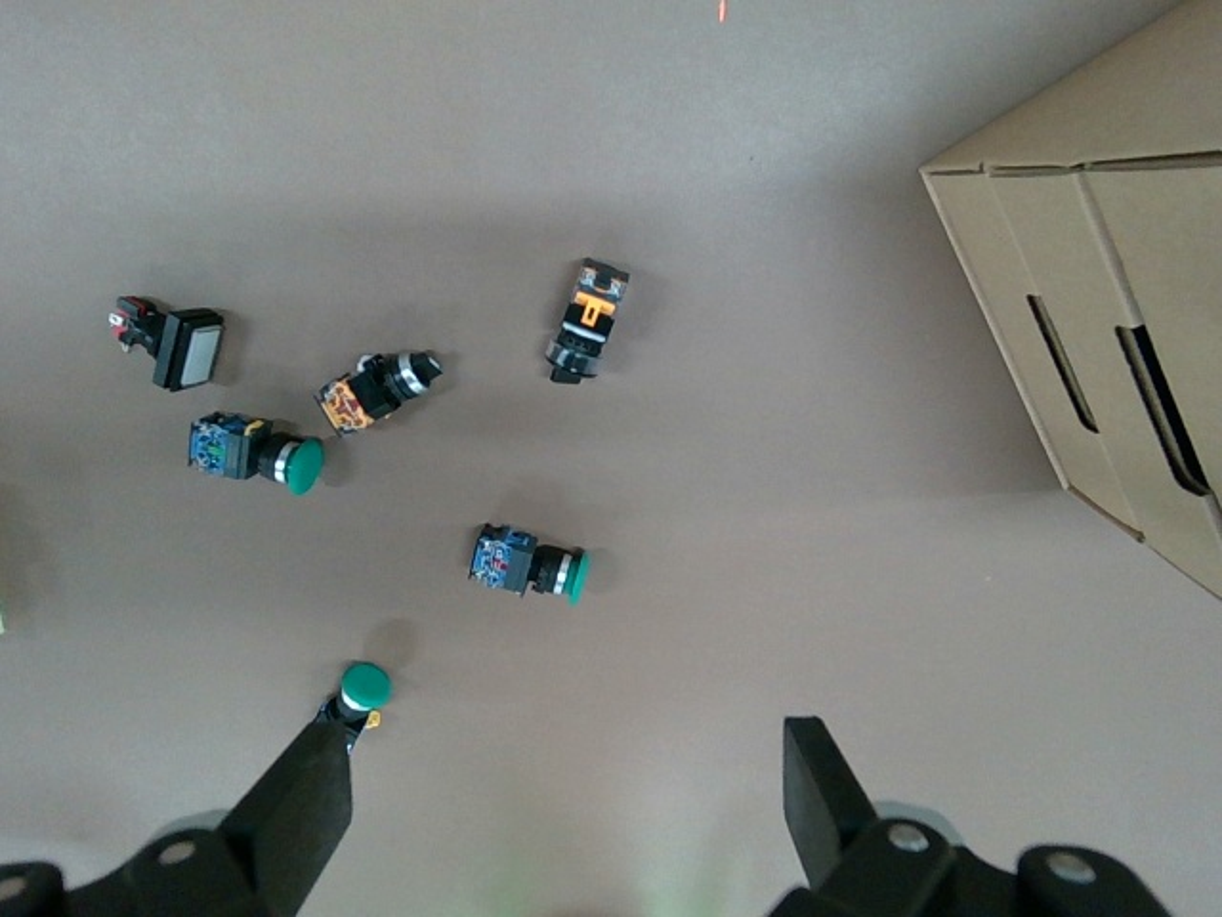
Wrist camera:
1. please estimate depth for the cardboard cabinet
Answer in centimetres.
About 29.6 cm.
